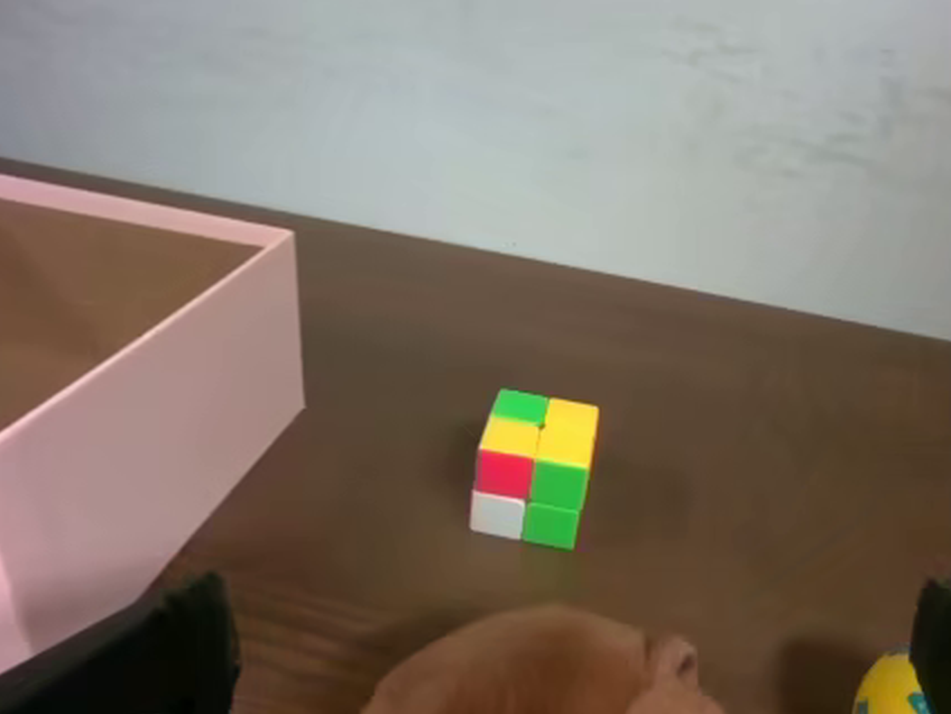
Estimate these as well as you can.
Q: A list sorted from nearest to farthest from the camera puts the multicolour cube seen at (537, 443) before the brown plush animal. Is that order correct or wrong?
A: Wrong
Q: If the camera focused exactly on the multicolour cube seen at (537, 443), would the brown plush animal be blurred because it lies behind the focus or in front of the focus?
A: In front of the focus
